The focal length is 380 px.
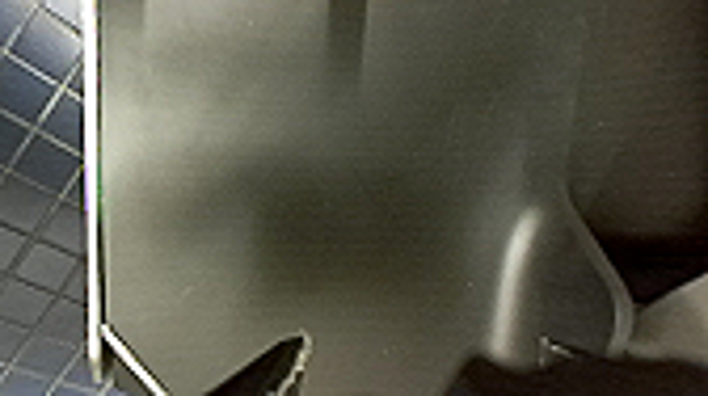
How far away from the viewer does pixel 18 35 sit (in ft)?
1.169

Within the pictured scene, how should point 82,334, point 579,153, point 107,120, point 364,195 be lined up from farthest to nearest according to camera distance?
point 82,334 → point 579,153 → point 364,195 → point 107,120

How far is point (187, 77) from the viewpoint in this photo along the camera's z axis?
0.143m

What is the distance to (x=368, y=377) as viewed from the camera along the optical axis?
7.58 inches

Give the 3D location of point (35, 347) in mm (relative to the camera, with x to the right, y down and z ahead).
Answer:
(-371, 165, 444)

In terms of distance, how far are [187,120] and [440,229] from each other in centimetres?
12.4

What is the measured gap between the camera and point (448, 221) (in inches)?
7.42

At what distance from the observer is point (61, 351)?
0.454 metres

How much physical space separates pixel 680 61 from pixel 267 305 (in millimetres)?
327

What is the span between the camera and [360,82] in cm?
16.4

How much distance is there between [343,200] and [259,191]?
3.8cm

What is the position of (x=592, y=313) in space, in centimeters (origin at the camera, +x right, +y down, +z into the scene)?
(11.6, 5.0, 17.9)

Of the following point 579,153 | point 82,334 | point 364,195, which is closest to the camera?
point 364,195

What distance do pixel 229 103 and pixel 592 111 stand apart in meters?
0.229

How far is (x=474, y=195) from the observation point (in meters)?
0.190

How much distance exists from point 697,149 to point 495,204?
0.691 ft

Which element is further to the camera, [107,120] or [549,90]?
[549,90]

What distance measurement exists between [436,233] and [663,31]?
0.232 m

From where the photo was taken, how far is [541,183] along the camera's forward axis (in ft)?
0.651

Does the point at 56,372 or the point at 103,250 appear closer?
the point at 103,250

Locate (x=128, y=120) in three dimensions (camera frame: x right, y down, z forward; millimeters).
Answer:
(-82, -33, 140)

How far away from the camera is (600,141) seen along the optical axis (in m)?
0.252

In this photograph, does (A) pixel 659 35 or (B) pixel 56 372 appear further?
(B) pixel 56 372
